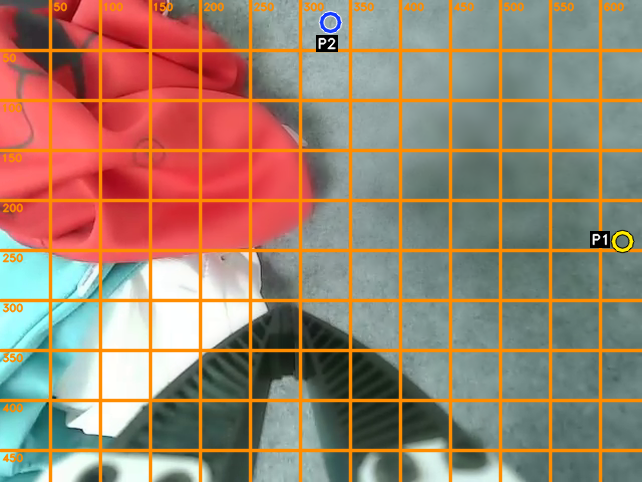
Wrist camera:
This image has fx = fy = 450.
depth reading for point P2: 239 mm
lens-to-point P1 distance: 214 mm
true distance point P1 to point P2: 181 mm
